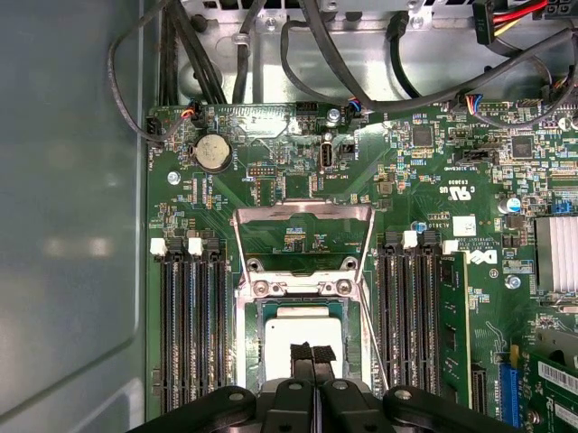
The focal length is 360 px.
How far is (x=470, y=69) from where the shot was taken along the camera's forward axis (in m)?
0.225

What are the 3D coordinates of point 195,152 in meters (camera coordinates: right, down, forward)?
(-0.054, -0.040, 0.205)

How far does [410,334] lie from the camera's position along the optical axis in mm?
200

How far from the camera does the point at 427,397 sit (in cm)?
9.9

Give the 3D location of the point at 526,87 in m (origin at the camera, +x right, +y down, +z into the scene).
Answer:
(0.151, -0.085, 0.225)

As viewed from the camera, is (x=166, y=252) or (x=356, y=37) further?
(x=356, y=37)

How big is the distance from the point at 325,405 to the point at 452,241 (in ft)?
0.389

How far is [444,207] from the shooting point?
207mm

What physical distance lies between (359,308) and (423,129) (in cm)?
11.1

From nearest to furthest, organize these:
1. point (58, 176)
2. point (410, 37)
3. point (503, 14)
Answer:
point (58, 176) → point (503, 14) → point (410, 37)

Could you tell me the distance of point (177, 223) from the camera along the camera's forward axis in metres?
0.209

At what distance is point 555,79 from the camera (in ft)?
0.693

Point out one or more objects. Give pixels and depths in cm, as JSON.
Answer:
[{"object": "green board", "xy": [272, 172], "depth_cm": 21.0}]

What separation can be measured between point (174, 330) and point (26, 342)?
9.2 cm

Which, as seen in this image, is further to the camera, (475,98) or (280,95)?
(280,95)

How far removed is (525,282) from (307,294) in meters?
0.125

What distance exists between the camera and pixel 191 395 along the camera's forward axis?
0.200 m

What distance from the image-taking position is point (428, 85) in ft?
0.738
